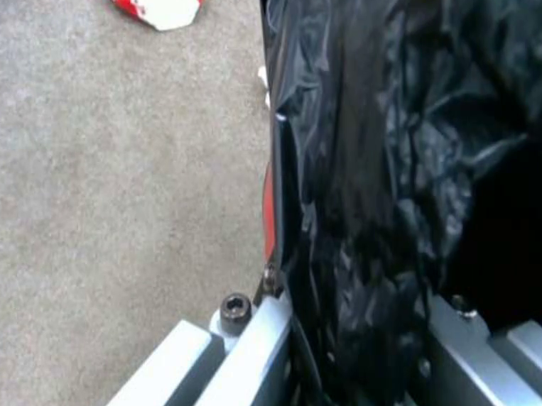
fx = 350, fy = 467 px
Camera distance of the carpet at (90, 194)? Round it. Write numbers in words.
Forty-five centimetres.
What's the z-distance of the spot at (63, 393) from the camera? Round it. Write numbers in words.
Thirty-six centimetres.
Does the spot at (187, 141) lie beyond 20 centimetres of the camera?
Yes.
How far would I have to move to get from the carpet at (90, 194) to the spot at (187, 141) in a straight line? Round it. Write numbers in words.
Fourteen centimetres.
Checking: how far is the spot at (213, 17) from my camera right now? Round it. Write numbers in words.
Sixty-three centimetres.
For the log: distance between the spot at (213, 17) and the spot at (63, 393)? Round it. Write numbers in words.
Forty-nine centimetres.
